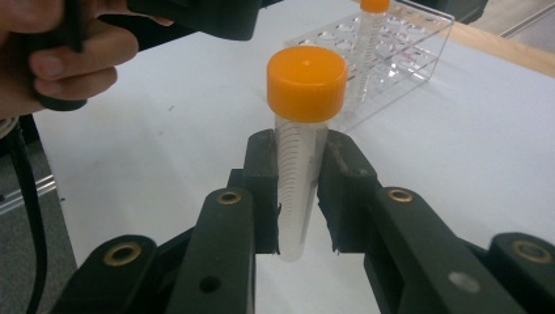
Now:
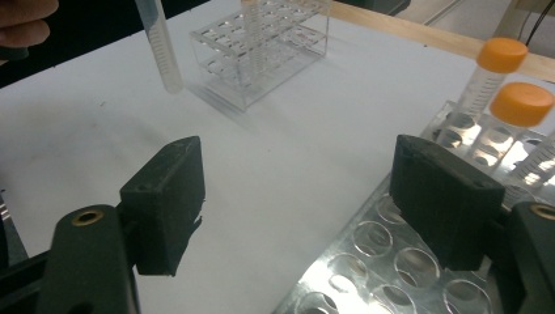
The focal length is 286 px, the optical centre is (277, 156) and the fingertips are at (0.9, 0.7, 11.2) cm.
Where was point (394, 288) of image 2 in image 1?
out of view
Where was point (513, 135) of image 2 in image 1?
out of view
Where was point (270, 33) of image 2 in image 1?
[383, 54]
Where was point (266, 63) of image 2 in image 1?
[367, 88]
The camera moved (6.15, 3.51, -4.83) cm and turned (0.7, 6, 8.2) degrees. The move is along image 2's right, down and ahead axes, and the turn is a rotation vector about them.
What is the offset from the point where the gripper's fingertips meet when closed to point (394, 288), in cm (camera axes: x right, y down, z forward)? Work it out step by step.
In image 1: out of view, so can't triangulate
Depth by eye: about 12.9 cm
Right of the camera = (x - centre x) * depth / focal length = (394 - 277) * 12.9 / 286 = 5.3 cm
Down from the camera = (y - centre y) * depth / focal length = (288 - 156) * 12.9 / 286 = 6.0 cm
From the fingertips = (right, down, depth) - fingertips = (5.3, 6.0, 12.9) - (0.9, 0.7, 11.2) = (4.4, 5.3, 1.7) cm
Between the fingers? no
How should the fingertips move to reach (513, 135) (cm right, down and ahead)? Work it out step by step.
In image 1: out of view, so can't triangulate
Depth by eye: about 13.3 cm
Right of the camera = (x - centre x) * depth / focal length = (513 - 277) * 13.3 / 286 = 11.0 cm
Down from the camera = (y - centre y) * depth / focal length = (135 - 156) * 13.3 / 286 = -1.0 cm
From the fingertips = (right, down, depth) - fingertips = (11.0, -1.0, 13.3) - (0.9, 0.7, 11.2) = (10.1, -1.7, 2.1) cm
Between the fingers? no
